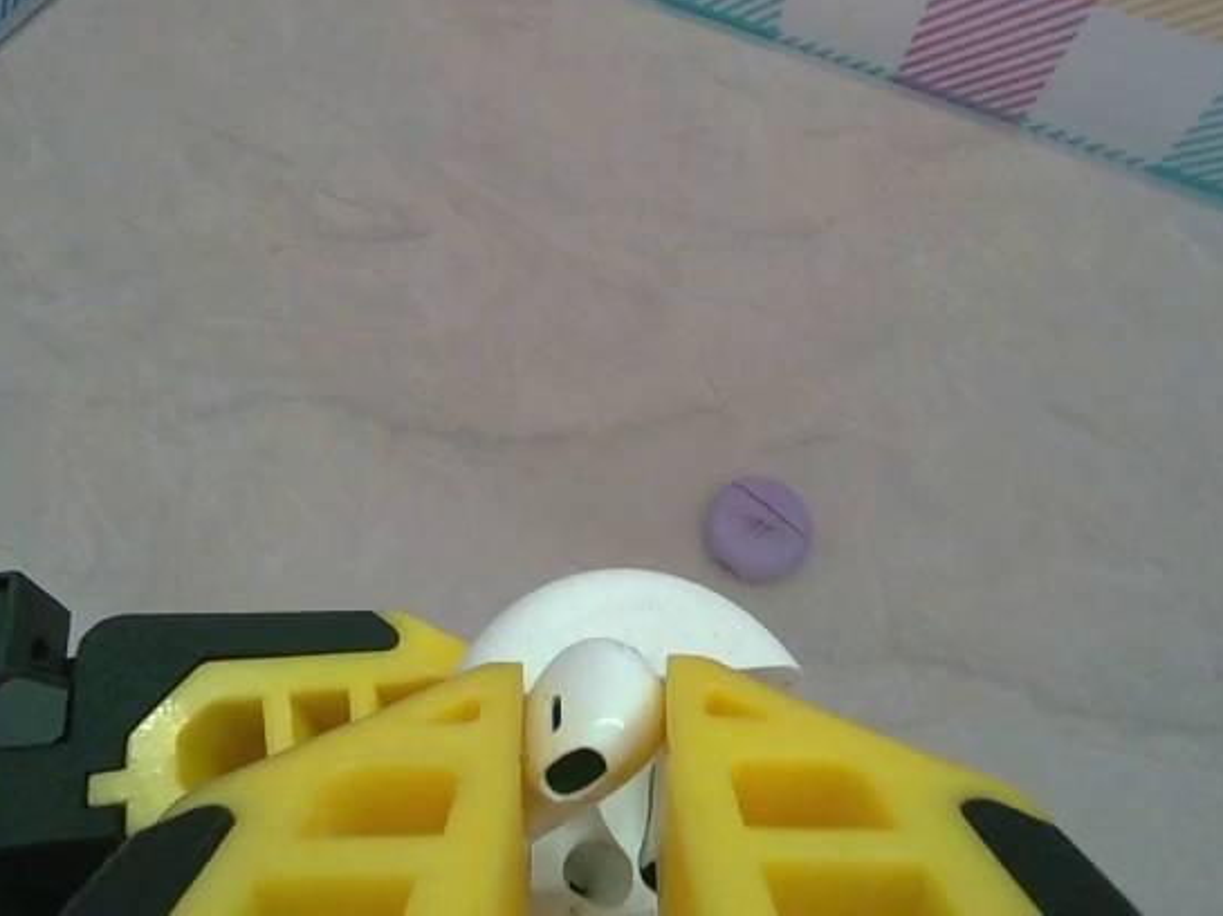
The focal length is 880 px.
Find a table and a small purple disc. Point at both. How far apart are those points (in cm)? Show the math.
Table: pixel (431, 243), depth ~ 51.0 cm
Small purple disc: pixel (759, 528), depth ~ 41.3 cm
Difference in the image plane ~ 22.5 cm
Depth difference = 51.0 - 41.3 = 9.7 cm
Distance = sqrt(difference in the image plane**2 + depth difference**2) = sqrt(22.5**2 + 9.7**2) = 24.5 cm
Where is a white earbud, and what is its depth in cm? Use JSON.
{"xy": [589, 721], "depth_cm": 8.0}
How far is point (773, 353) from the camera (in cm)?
48.1
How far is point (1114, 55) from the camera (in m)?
0.521
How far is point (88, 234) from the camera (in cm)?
50.7
